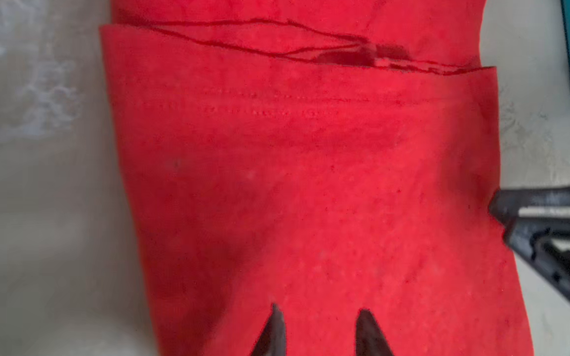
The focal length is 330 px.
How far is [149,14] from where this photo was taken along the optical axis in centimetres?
10.7

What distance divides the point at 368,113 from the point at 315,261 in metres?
0.065

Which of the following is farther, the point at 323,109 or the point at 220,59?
the point at 323,109

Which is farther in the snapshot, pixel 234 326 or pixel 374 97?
pixel 374 97

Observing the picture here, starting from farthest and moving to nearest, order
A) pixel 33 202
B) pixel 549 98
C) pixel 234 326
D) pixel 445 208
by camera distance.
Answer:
1. pixel 549 98
2. pixel 445 208
3. pixel 234 326
4. pixel 33 202

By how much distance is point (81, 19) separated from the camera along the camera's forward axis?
0.106 m

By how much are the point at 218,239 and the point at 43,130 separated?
6.0 centimetres

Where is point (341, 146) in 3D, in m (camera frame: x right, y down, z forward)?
(0.025, -0.013, 0.141)

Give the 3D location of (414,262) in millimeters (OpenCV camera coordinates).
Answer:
(67, 40, 169)

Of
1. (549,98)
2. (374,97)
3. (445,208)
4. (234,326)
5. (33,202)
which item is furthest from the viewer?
(549,98)

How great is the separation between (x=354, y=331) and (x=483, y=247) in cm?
11.1

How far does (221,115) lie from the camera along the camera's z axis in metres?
0.116

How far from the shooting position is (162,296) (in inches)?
4.61

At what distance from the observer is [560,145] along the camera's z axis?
345 millimetres

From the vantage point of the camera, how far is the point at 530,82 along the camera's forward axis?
302 millimetres

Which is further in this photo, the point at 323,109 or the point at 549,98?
the point at 549,98

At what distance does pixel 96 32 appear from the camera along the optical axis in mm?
108

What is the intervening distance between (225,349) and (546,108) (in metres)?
0.382

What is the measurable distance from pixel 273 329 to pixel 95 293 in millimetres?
61

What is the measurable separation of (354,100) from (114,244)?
10.2 cm

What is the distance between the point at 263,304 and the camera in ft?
0.430

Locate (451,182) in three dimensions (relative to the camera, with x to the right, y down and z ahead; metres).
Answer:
(0.098, 0.002, 0.186)

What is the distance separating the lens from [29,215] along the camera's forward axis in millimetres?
104
